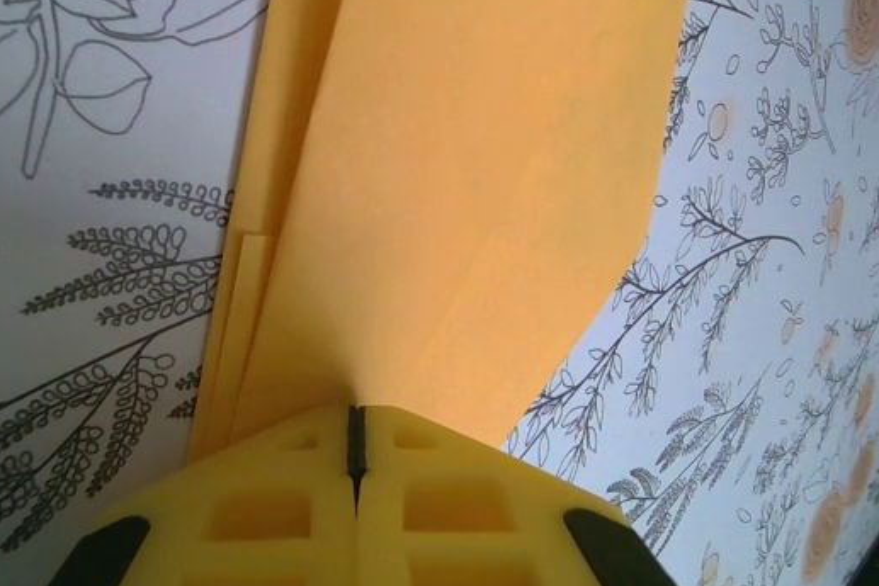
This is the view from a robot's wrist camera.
For this frame, decide whether the end effector is aligned with the sheet at (x=473, y=162) to within 50 mm. Write 1 for yes and 0 for no. Answer: 1
